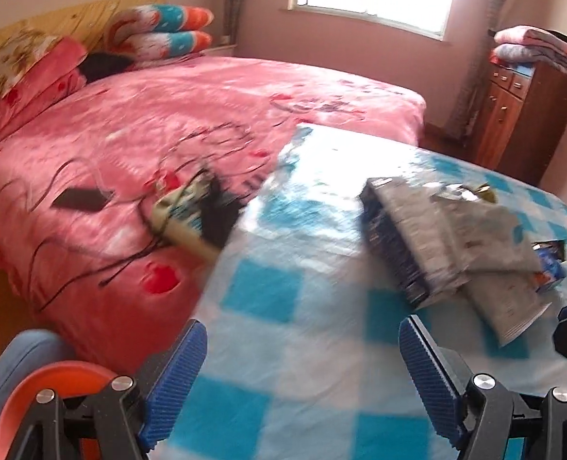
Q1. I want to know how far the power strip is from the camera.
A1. About 41.0 cm.

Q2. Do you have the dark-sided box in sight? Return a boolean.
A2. True

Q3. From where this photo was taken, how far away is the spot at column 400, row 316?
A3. About 22.6 cm.

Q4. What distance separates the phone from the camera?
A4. About 48.2 cm.

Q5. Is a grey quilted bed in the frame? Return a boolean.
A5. False

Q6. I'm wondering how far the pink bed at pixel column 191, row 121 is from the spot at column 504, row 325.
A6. About 84.0 cm.

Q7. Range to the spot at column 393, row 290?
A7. About 24.7 cm.

